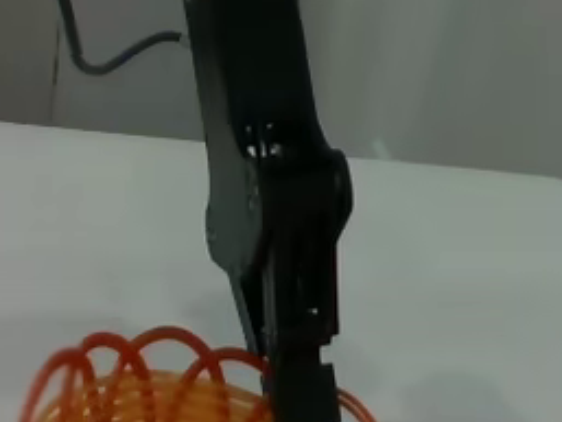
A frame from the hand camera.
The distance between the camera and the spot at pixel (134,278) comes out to 0.67 m.
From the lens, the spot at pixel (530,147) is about 1.27 m away.
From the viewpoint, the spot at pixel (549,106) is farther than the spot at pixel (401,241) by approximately 0.46 m.
